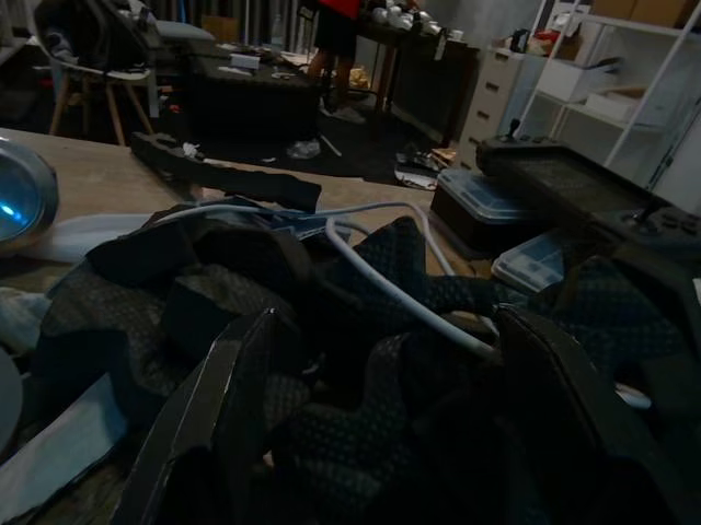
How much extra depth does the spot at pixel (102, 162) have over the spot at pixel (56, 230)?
4.8 inches
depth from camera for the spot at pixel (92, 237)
10.5 inches
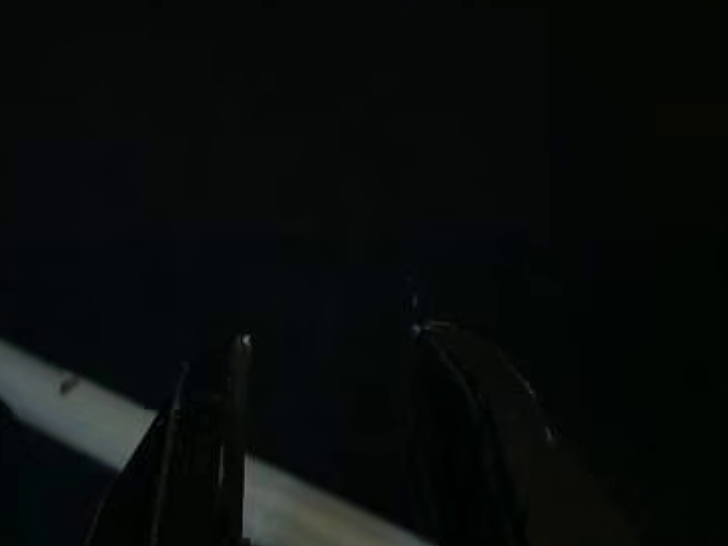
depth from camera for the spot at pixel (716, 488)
28.5 inches
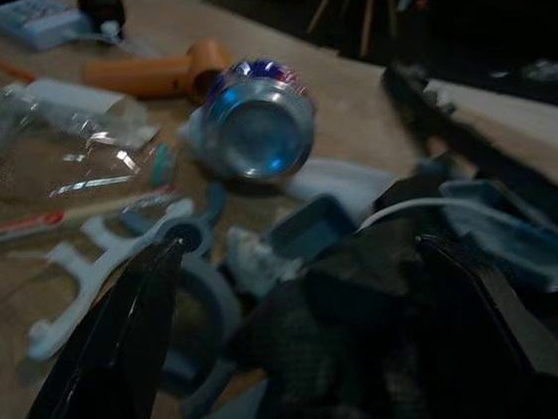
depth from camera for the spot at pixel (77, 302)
7.9 inches
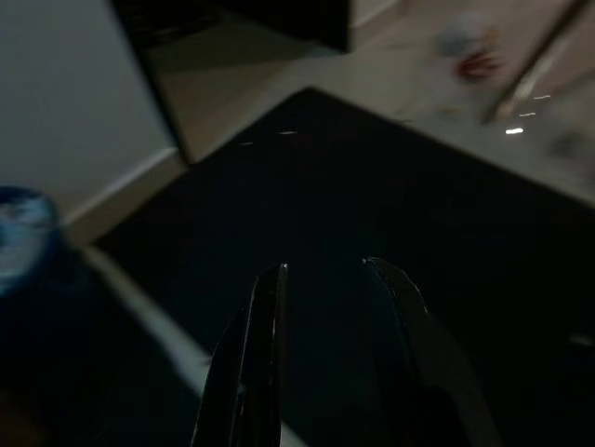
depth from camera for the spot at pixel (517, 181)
40.6 inches
